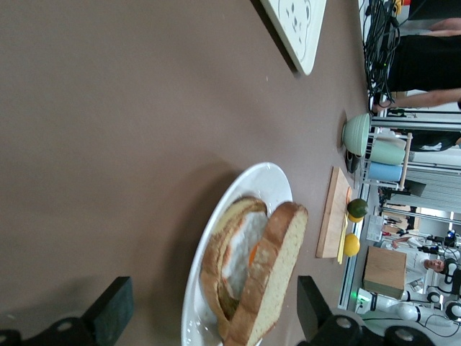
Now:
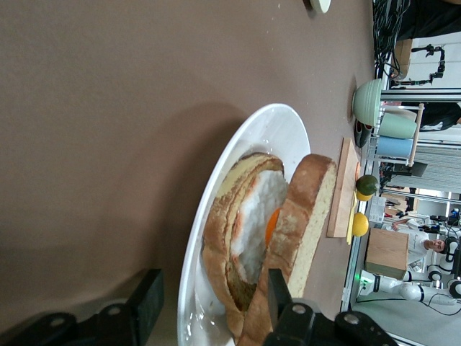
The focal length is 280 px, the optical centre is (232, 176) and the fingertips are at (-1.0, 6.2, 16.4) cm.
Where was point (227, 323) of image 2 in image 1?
[218, 330]
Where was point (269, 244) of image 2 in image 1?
[249, 271]
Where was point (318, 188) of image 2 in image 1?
[286, 231]
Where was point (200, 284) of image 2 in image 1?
[198, 298]
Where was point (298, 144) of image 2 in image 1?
[280, 188]
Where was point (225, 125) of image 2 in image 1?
[221, 177]
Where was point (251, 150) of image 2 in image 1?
[240, 195]
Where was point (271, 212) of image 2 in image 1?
[254, 244]
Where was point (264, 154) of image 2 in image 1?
[251, 199]
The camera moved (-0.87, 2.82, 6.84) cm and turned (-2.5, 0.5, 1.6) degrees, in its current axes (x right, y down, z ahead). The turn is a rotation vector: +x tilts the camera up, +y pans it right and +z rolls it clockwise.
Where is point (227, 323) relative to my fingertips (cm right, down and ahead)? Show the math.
In image 1: (218, 330)
Lens distortion: small
Corrected for the turn = (218, 330) rotated by (2.5, -0.5, -1.6) degrees = (220, 315)
Parallax in y = 315 - 323 = -8 px, too small to triangulate
Estimated depth ~ 21.2 cm
Right of the camera = (x - centre x) * depth / focal length = (227 - 232) * 21.2 / 280 = -0.4 cm
Down from the camera = (y - centre y) * depth / focal length = (323 - 176) * 21.2 / 280 = 11.1 cm
From the fingertips = (right, down, depth) - fingertips = (-0.4, 11.1, 21.2) - (-1.0, 6.2, 16.4) = (0.6, 4.9, 4.8) cm
Between the fingers? no
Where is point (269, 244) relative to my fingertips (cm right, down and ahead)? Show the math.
In image 1: (249, 271)
Lens distortion: small
Corrected for the turn = (249, 271) rotated by (2.5, -0.5, -1.6) degrees = (249, 257)
Parallax in x = 249 - 269 = -20 px
Pixels from centre = 249 - 232 = 17 px
Depth = (focal length * move right - pixels from centre * move ahead) / parallax = (280 * (-0.87) - 17 * 6.84) / (-20) = (-243.6 - 116.28) / (-20) = -359.88 / (-20) = 18.0 cm
Right of the camera = (x - centre x) * depth / focal length = (269 - 232) * 18.0 / 280 = 2.4 cm
Down from the camera = (y - centre y) * depth / focal length = (244 - 176) * 18.0 / 280 = 4.4 cm
From the fingertips = (right, down, depth) - fingertips = (2.4, 4.4, 18.0) - (-1.0, 6.2, 16.4) = (3.4, -1.8, 1.6) cm
Between the fingers? no
